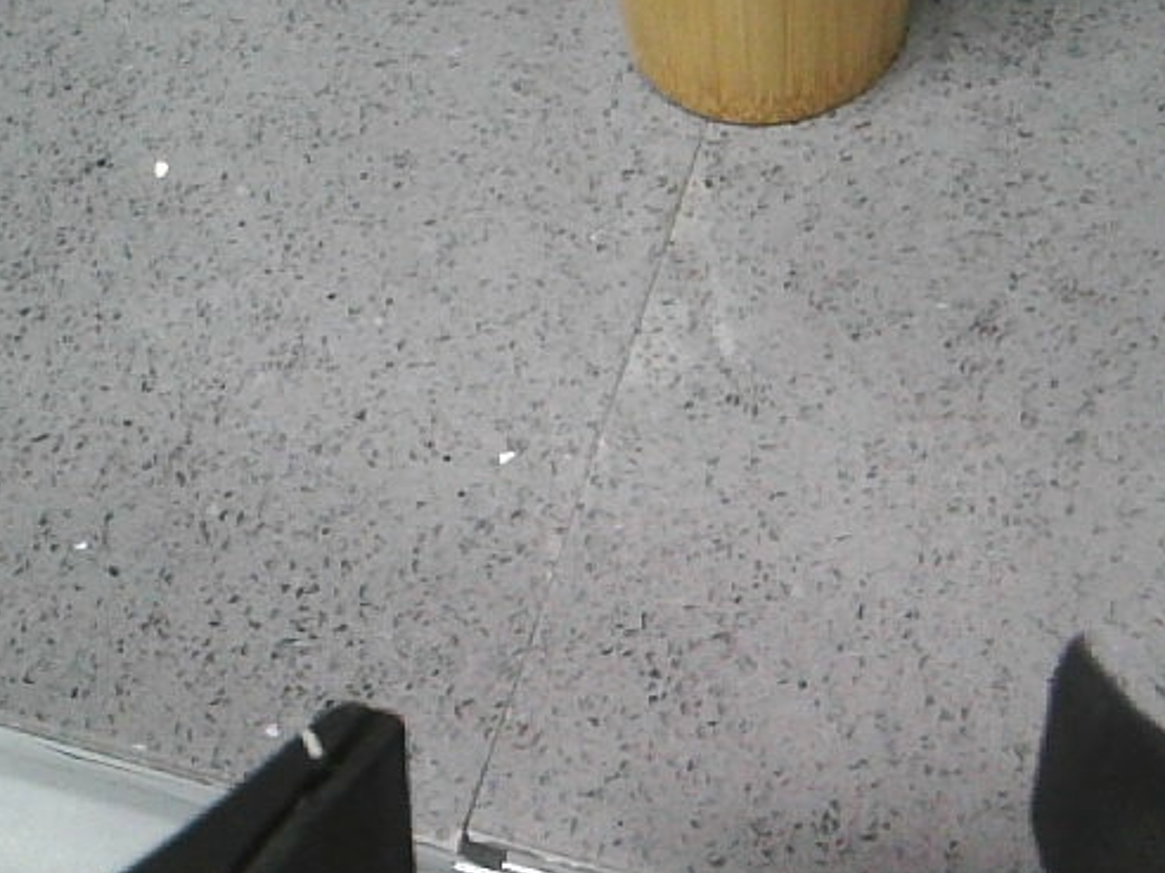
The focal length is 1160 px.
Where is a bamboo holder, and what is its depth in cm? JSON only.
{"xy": [761, 20], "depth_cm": 28.4}
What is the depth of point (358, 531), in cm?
27.5
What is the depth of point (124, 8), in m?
0.359
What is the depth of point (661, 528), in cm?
26.9
